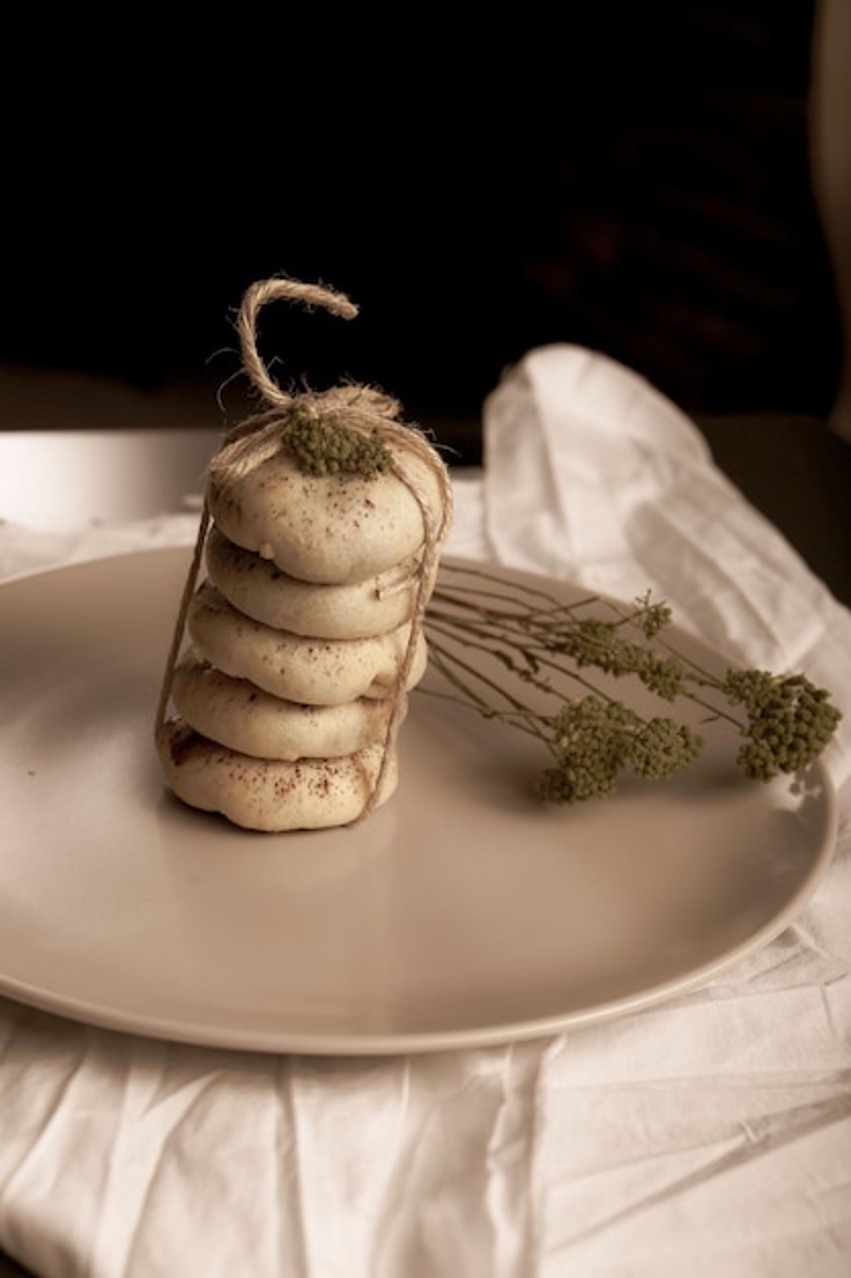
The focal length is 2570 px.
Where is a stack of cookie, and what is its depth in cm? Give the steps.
Pixel: (305, 642)
Edges: (247, 825), (390, 446)
Size in the image = √((390 - 247)² + (825 - 446)²) = 405 px
Actual size ≈ 10.9 cm
Distance from the camera = focal length × actual size / size in the image = 2570 × 10.9 / 405 = 69.2 cm
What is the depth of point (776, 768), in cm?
71.8
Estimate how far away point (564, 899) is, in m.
0.672
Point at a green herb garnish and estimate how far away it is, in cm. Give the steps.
Pixel: (335, 448)
Edges: (286, 433), (390, 462)
Size in the image = √((390 - 286)² + (462 - 433)²) = 108 px
Actual size ≈ 2.8 cm
Distance from the camera = focal length × actual size / size in the image = 2570 × 2.8 / 108 = 66.6 cm
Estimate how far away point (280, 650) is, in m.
0.686
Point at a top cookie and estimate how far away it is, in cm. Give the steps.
Pixel: (327, 517)
Edges: (211, 515), (439, 517)
Size in the image = √((439 - 211)² + (517 - 515)²) = 228 px
Actual size ≈ 5.9 cm
Distance from the camera = focal length × actual size / size in the image = 2570 × 5.9 / 228 = 66.5 cm
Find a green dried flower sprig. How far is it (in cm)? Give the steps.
Pixel: (594, 711)
Edges: (427, 629), (823, 748)
Size in the image = √((823 - 427)² + (748 - 629)²) = 413 px
Actual size ≈ 12.0 cm
Distance from the camera = focal length × actual size / size in the image = 2570 × 12.0 / 413 = 74.7 cm
